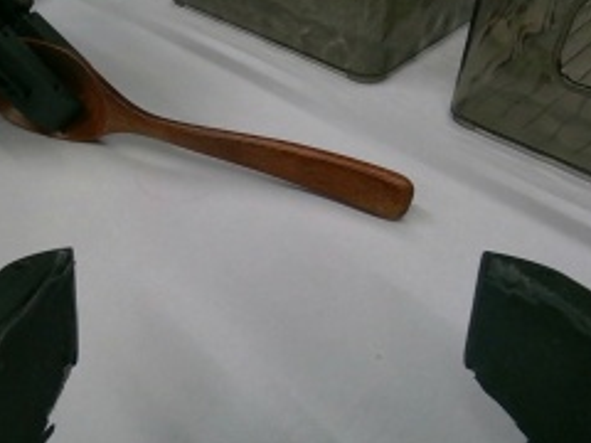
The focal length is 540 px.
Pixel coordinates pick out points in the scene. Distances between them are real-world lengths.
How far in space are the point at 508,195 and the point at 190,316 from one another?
0.381 ft

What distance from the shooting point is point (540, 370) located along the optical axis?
8.6cm

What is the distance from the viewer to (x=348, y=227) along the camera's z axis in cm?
18.4

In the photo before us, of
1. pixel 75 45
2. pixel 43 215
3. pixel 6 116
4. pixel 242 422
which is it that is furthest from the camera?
pixel 75 45

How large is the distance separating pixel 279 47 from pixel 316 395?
0.598ft

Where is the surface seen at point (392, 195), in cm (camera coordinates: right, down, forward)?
(3.1, -0.8, 18.3)

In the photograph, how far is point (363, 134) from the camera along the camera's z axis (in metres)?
0.220

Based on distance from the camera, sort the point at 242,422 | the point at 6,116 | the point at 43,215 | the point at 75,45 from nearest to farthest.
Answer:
the point at 242,422, the point at 43,215, the point at 6,116, the point at 75,45

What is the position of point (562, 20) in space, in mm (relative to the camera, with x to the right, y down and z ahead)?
(81, -62, 181)

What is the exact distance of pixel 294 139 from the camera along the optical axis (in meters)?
0.218

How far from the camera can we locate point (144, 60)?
0.868 ft

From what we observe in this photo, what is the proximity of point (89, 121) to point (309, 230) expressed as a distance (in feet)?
0.344

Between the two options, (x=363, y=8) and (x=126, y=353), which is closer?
(x=126, y=353)

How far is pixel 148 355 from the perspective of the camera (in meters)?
0.148

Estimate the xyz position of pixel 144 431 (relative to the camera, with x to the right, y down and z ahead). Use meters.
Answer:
(-0.039, 0.055, 0.133)

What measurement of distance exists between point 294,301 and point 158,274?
0.146 ft

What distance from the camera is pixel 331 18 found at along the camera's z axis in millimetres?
238

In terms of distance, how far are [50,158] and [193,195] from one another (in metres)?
0.067

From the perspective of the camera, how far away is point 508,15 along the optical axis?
0.627 ft

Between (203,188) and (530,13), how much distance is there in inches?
4.82

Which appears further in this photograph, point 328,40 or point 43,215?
point 328,40

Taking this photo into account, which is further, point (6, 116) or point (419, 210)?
point (6, 116)

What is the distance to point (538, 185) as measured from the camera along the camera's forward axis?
0.653 ft
